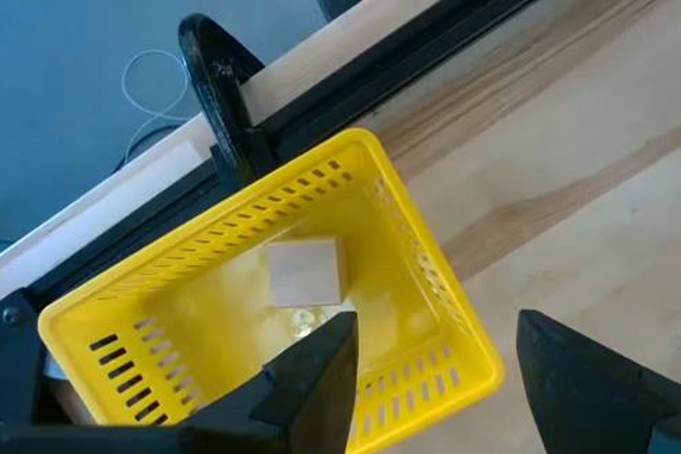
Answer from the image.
How far forward must the end effector still travel before its fingertips draw level with the yellow bin at (168, 330), in inches? Round it. Just the number. 4
what sideways move puts the gripper in line with the plain tan cube at (307, 270), in inches? Round it. Just the number. Use signs: + is right. -2
which way to nudge the arm for the yellow bin at (168, 330), left or right left
Robot self-check: advance 8 in in gripper direction; still short of the plain tan cube at (307, 270)? Yes or no? no
